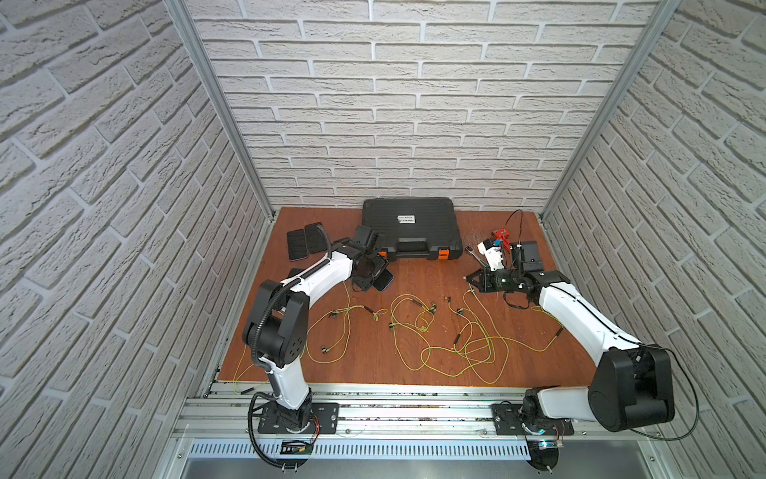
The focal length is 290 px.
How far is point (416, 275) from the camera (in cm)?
104.4
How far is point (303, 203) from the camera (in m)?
1.24
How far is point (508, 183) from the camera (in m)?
1.16
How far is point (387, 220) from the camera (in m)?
1.11
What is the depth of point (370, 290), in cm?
90.4
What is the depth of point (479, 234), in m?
1.17
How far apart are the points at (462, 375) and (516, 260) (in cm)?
37.7
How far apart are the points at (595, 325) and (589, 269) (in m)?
0.61
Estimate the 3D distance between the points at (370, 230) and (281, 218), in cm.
62.8
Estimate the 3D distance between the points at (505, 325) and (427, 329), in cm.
25.4
